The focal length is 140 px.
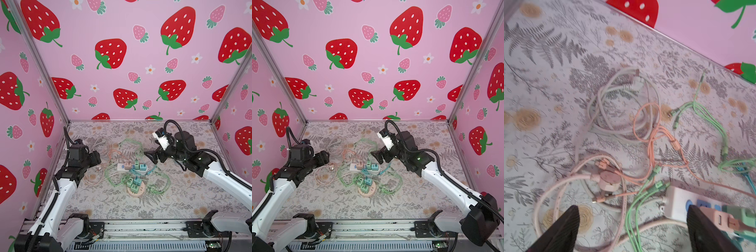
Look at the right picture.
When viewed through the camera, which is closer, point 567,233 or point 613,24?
point 567,233

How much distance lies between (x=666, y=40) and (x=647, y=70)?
0.138 m

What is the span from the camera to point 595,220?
0.229 metres

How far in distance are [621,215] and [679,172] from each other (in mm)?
149

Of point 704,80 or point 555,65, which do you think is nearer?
point 555,65

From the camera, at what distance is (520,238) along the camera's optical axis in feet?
0.646

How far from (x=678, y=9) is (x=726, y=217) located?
0.482m

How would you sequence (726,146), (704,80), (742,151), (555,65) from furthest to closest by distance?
(704,80) > (742,151) > (726,146) > (555,65)

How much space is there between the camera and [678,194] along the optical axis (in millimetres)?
255

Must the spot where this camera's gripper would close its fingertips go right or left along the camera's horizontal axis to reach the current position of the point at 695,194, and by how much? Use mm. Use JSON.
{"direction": "right", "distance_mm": 126}

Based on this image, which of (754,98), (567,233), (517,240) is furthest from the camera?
(754,98)

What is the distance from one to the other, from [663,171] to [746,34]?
45.4cm

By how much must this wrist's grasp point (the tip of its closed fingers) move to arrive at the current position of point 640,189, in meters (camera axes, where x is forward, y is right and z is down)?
(0.155, 0.017, 0.051)

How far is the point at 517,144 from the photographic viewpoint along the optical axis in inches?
9.23

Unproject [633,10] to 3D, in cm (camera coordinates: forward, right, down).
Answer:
(43.3, 1.1, -31.9)

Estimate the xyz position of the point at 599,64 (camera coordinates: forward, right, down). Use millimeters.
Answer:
(333, -69, -131)

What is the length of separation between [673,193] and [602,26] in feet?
1.323

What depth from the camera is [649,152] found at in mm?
273

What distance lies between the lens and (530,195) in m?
0.216

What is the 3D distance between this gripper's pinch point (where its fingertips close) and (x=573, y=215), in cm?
3.7

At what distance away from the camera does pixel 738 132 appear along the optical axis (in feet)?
1.307

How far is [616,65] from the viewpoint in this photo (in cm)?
34.6

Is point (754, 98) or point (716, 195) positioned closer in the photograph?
point (716, 195)

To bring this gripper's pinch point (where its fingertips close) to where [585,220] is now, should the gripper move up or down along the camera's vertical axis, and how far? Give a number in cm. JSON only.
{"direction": "down", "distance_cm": 8.8}

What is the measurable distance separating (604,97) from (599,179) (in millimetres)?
154

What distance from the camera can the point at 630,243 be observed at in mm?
232

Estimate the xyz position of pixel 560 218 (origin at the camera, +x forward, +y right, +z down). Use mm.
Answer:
(79, -39, 49)
